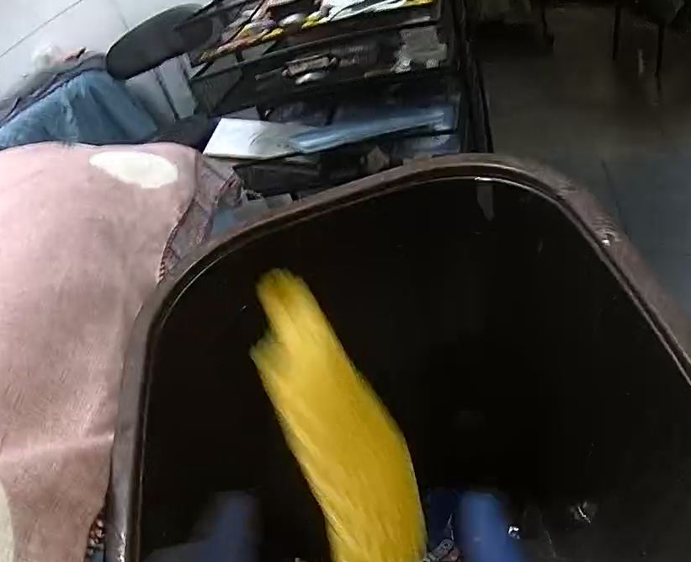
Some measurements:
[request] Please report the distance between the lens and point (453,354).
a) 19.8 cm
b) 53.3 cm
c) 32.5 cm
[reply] c
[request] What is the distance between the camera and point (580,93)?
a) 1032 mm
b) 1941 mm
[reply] b
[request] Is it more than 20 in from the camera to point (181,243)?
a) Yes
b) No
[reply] b
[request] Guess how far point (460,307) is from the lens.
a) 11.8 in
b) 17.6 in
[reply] a
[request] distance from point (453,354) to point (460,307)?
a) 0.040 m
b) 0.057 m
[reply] a
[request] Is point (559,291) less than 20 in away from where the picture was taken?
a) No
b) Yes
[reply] b
